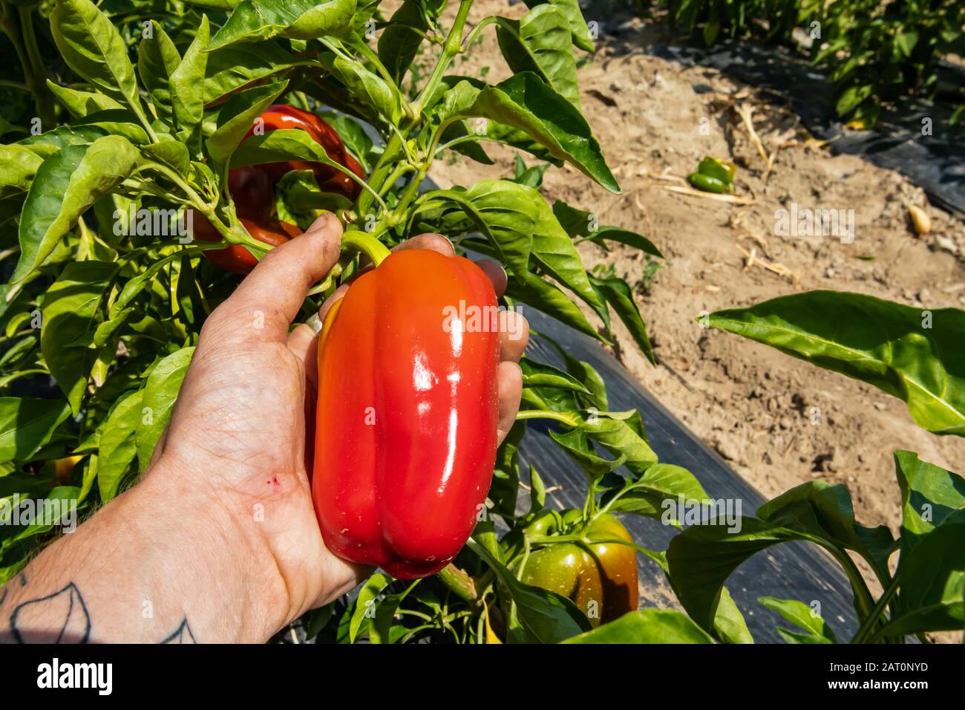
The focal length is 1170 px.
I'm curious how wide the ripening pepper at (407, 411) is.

7.1 cm

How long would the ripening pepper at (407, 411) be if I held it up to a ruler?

12.8 cm

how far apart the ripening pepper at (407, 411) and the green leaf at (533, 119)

12.3 cm

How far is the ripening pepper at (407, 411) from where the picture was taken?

46.2 cm

